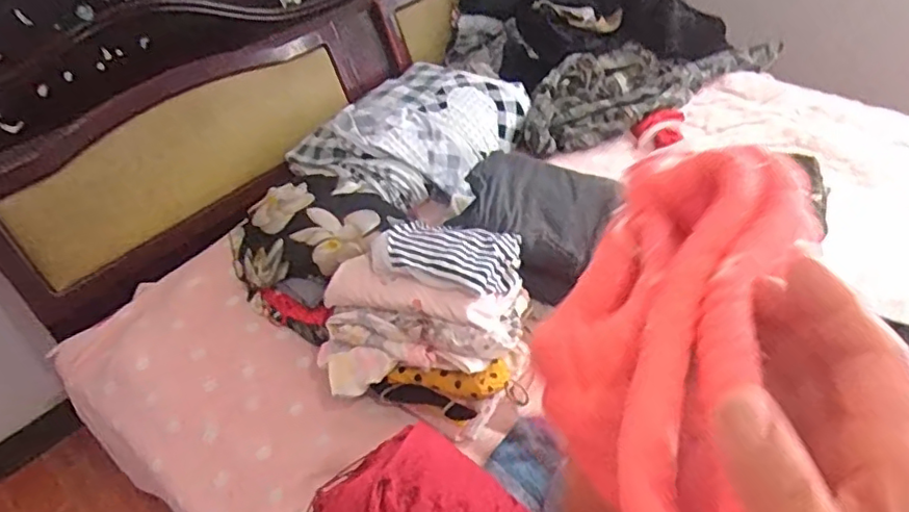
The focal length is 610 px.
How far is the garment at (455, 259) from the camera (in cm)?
96.9
